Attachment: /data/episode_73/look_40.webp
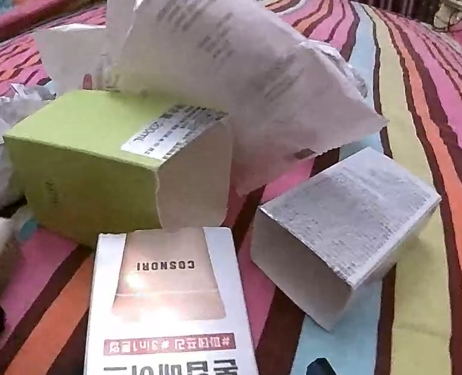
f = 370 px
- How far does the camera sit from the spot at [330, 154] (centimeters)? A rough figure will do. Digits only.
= 23
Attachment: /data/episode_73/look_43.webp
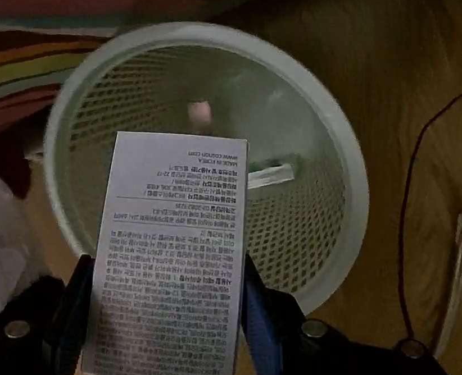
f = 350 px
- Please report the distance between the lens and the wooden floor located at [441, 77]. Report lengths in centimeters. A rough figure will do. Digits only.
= 37
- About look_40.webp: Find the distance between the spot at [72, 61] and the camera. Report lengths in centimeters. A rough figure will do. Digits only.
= 18
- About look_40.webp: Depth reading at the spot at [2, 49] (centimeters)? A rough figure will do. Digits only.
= 47
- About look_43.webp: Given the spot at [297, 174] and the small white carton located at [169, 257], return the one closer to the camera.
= small white carton located at [169, 257]
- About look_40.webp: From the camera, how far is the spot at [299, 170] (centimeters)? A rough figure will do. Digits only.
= 22
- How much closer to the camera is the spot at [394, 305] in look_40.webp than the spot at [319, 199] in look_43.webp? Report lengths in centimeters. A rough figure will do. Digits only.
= 18
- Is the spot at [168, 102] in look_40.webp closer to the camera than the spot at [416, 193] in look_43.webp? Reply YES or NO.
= YES
